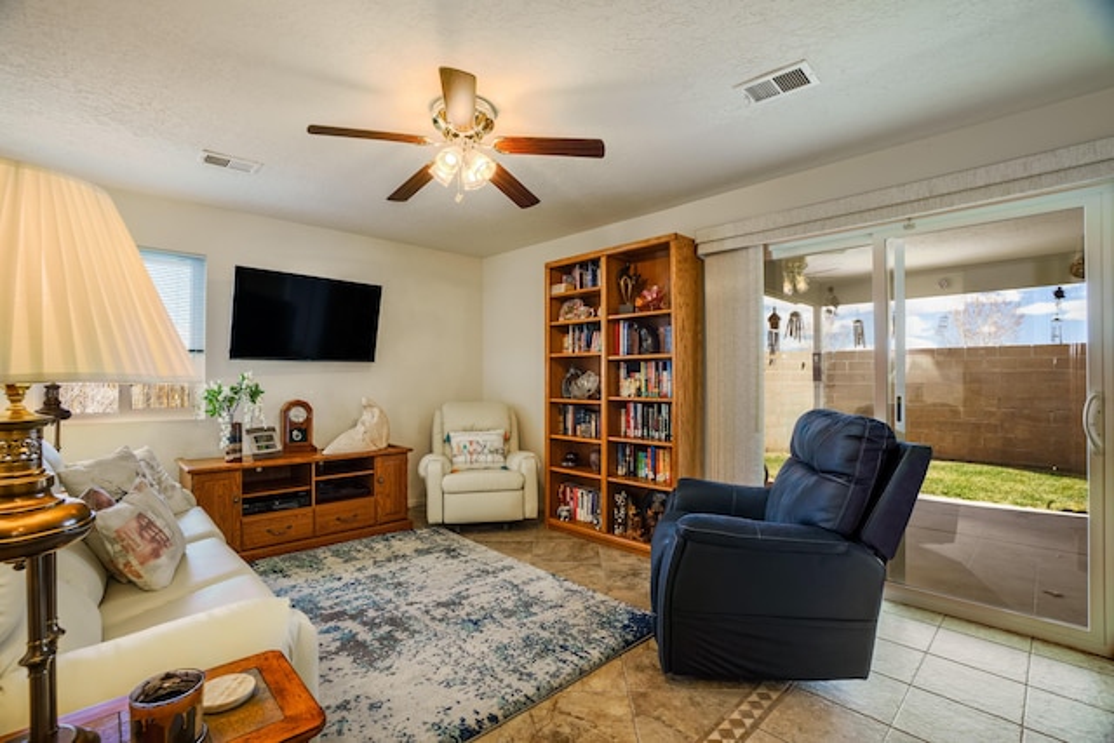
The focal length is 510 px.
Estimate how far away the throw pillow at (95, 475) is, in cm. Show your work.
Edge pixels: (65, 490), (140, 467)
True size: about 34.1 cm
Size in pixels = sqrt((140 - 65)^2 + (490 - 467)^2) = 78 px
Depth = focal length * true size / size in pixels = 510 * 34.1 / 78 = 223.0 cm
